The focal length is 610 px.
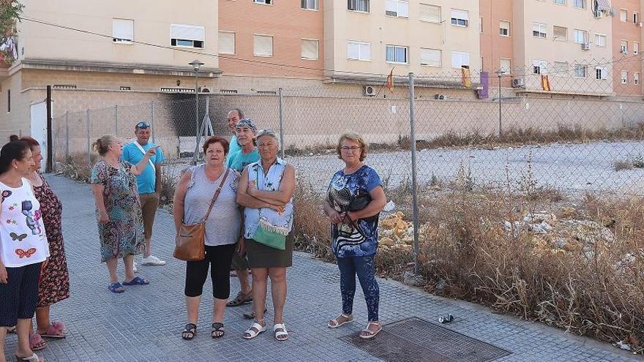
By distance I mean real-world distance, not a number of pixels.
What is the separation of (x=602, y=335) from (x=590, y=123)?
1057 inches

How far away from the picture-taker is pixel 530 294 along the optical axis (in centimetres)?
526

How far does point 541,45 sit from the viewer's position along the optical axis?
148ft

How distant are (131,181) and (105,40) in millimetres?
25562

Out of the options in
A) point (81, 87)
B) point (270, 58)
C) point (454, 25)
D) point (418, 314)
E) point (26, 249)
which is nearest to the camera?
point (26, 249)

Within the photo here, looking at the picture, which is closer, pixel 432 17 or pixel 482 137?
pixel 482 137

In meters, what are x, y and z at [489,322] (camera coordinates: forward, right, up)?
(5.15, 1.42, -1.20)

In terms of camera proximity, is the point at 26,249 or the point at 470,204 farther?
the point at 470,204

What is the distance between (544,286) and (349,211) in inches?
73.8

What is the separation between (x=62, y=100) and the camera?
2539 cm

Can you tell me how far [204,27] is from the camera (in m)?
31.5

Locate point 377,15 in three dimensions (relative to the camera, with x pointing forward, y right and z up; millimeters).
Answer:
(37094, 3425, 10118)

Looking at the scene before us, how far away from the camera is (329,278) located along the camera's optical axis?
264 inches

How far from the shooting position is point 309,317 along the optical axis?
5.46m

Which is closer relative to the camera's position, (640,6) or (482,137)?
(482,137)

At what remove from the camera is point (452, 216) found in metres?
6.19

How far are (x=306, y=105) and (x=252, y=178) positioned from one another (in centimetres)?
2458

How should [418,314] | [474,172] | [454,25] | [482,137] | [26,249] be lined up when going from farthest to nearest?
1. [454,25]
2. [482,137]
3. [474,172]
4. [418,314]
5. [26,249]

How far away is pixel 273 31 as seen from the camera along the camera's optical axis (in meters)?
34.5

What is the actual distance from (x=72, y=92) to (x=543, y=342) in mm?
24925

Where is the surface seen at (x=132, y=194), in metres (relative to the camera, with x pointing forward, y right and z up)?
(6.36, -1.99, -0.15)

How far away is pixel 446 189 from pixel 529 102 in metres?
25.3

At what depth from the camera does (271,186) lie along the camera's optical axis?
4918mm
